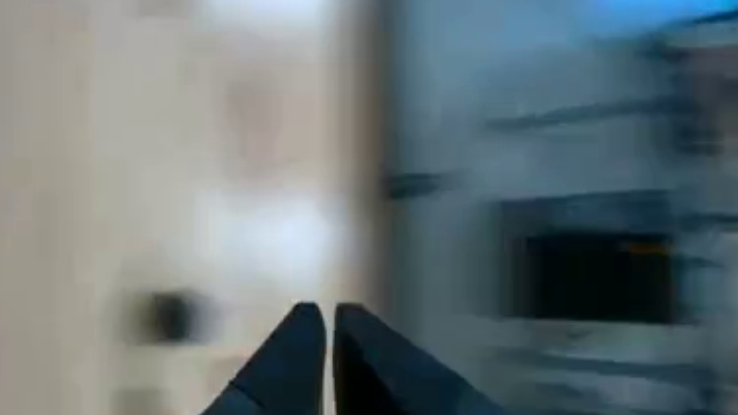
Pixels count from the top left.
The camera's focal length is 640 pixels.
(1) Give me the range from the camera to pixel <374, 337>.
Solution: 3.5 in
(2) How much distance lies between pixel <317, 244> and pixel <166, 227>, point to point?
Solution: 5.3 in
(3) How far does pixel <654, 282> lie from the point of view of this shot?
Solution: 82.6 in
(4) Estimate the depth separation of pixel <243, 233> relative to pixel <418, 406>.
Solution: 12.6 in
(5) How far away does pixel <256, 83> sit from the point where this was shot?
Solution: 16.1 in
(6) what depth is pixel <166, 227> at
Solution: 13.4 in
